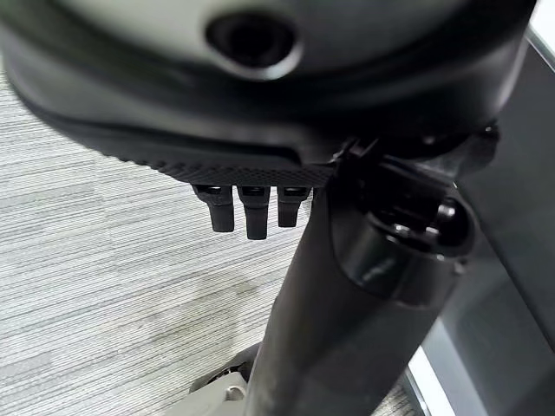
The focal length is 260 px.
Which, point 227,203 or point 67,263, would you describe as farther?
point 67,263

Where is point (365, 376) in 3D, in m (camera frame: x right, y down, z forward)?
(0.021, 0.044, 0.073)

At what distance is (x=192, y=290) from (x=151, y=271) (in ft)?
0.319

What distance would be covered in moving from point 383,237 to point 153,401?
0.640 metres

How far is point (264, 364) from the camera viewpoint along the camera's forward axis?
0.104 metres

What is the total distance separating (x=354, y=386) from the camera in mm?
77

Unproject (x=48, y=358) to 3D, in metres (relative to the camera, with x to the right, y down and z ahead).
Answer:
(-0.455, 0.264, 0.489)

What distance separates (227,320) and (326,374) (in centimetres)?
55.9

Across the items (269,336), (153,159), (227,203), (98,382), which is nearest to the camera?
(153,159)

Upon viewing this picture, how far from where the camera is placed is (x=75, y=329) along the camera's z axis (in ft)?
1.685

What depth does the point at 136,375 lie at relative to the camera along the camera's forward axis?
0.516m

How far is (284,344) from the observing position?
0.293 feet

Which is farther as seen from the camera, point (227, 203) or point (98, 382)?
point (98, 382)

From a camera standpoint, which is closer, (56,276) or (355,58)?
(355,58)

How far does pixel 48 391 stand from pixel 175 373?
0.222 m

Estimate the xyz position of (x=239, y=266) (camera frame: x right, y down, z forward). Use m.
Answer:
(-0.121, 0.116, 0.627)

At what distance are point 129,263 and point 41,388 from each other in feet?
0.854

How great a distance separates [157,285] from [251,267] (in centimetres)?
20.7

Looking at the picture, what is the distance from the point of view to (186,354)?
54.7 cm

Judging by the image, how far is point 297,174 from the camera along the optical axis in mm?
79

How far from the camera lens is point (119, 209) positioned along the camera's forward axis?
602 millimetres

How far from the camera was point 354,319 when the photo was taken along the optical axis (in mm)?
67

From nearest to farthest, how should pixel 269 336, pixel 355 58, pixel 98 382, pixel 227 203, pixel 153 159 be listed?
pixel 355 58
pixel 153 159
pixel 269 336
pixel 227 203
pixel 98 382
